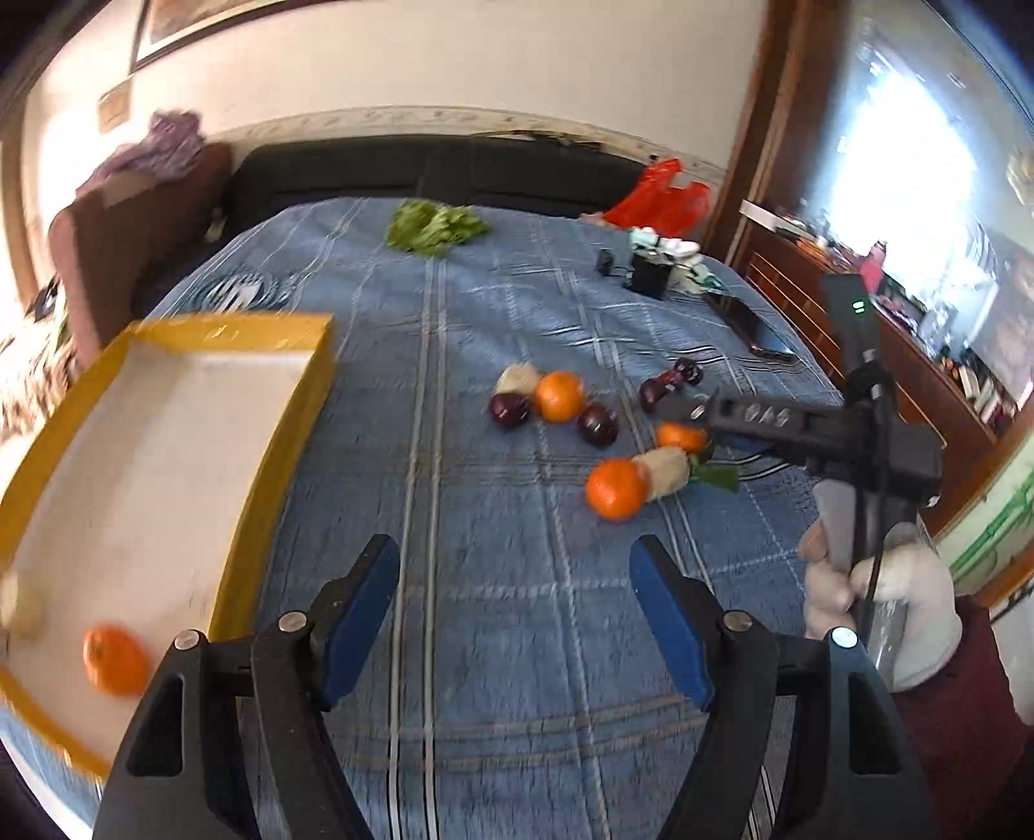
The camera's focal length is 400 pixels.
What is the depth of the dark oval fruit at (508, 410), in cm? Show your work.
Actual span ≈ 2.7 cm
Edges: (488, 410), (530, 410)
Apparent span = 530 - 488 = 42 px
Depth = focal length * actual span / apparent span = 400 * 2.7 / 42 = 25.7 cm
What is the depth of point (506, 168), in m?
1.26
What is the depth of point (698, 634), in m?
0.07
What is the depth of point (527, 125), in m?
1.29
